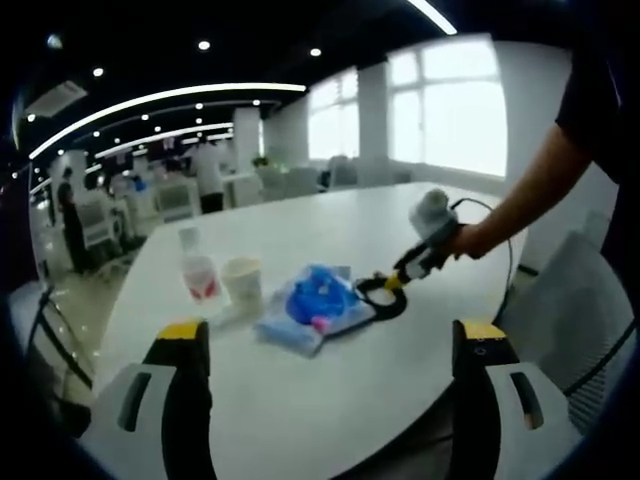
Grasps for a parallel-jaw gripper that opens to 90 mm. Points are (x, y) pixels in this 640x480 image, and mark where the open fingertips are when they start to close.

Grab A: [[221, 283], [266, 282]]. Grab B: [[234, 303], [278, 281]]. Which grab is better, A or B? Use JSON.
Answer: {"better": "A", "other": "misses"}

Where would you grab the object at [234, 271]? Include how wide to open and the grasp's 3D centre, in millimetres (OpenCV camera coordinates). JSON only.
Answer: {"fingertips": [[220, 286], [267, 275]], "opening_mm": 90, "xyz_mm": [-154, 84, 355]}

